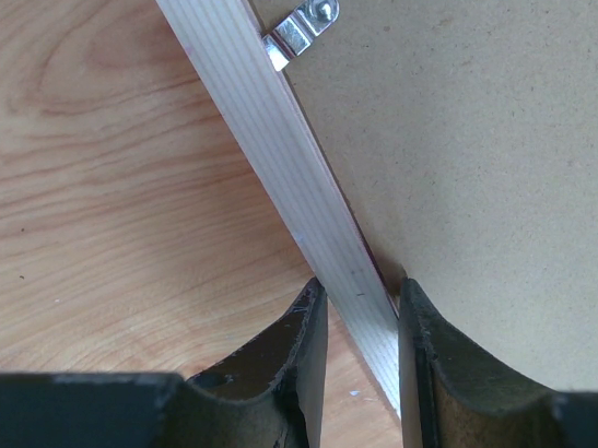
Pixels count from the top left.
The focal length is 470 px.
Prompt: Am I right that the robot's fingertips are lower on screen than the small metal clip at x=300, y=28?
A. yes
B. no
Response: A

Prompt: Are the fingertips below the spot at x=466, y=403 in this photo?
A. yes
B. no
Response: B

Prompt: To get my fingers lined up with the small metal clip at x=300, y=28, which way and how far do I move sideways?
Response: left by 1.5 cm

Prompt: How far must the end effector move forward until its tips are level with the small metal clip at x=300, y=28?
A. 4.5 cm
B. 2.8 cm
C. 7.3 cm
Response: B

